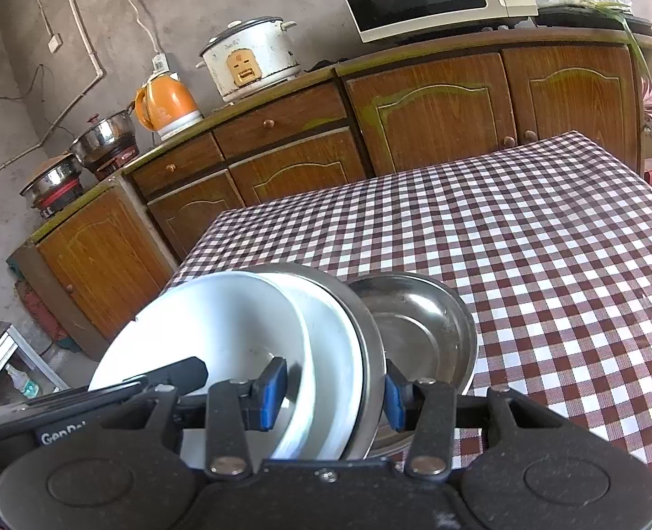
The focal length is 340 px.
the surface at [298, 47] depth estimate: 107.3 cm
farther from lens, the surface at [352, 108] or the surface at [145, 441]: the surface at [352, 108]
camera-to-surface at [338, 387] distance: 11.2 cm
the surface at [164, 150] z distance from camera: 91.2 cm
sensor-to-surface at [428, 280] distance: 33.5 cm
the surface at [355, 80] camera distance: 69.8 cm
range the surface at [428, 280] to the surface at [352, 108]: 58.8 cm
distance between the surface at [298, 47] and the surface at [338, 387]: 128.8 cm
